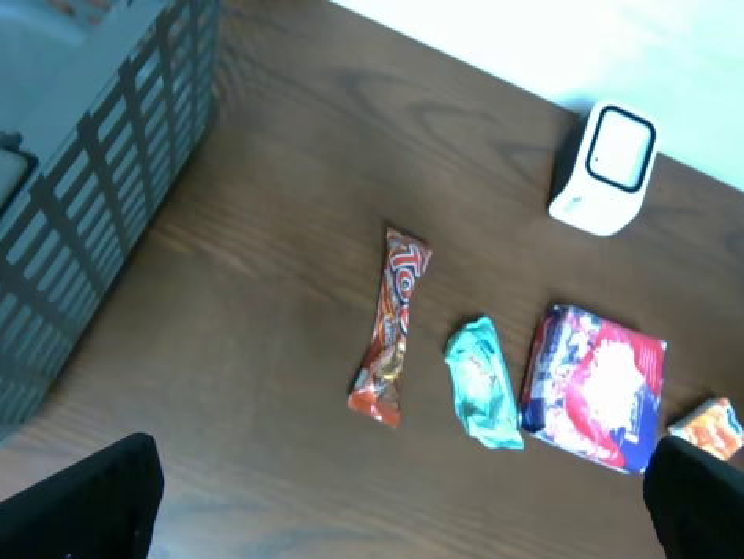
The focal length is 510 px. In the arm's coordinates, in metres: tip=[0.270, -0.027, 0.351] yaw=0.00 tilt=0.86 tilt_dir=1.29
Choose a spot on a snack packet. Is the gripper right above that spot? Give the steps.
Snack packet: at (373, 399)
Spot straight below the gripper: (260, 471)
Error right in the picture: about 0.088 m
Error up in the picture: about 0.060 m
Picture right, in the arm's axes = (cos(yaw), sin(yaw)) = (cos(0.00), sin(0.00)) = (1.000, 0.000)
Picture up, in the arm's axes = (-sin(yaw), cos(yaw)) = (0.000, 1.000)
Move = error right * picture right + error up * picture up = 0.088 * (1.000, 0.000) + 0.060 * (0.000, 1.000) = (0.088, 0.060) m
New position = tip + move = (0.270, -0.027) + (0.088, 0.060) = (0.358, 0.033) m
Distance to move = sqrt(0.088^2 + 0.060^2) = 0.107 m
Lined up (within 0.02 m)? 0.107 >= 0.02, so no
